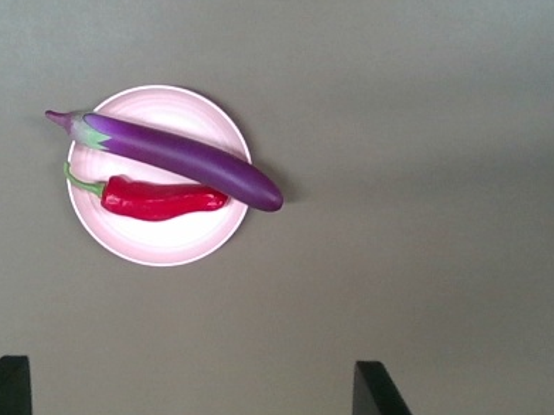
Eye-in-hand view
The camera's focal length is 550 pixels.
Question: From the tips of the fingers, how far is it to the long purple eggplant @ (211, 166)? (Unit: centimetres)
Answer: 39.0 cm

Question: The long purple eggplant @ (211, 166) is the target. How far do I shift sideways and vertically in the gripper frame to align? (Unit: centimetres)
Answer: 0.5 cm to the left; 4.8 cm up

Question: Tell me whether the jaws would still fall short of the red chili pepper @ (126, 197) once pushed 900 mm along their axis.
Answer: no

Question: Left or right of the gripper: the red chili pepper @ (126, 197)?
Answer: left

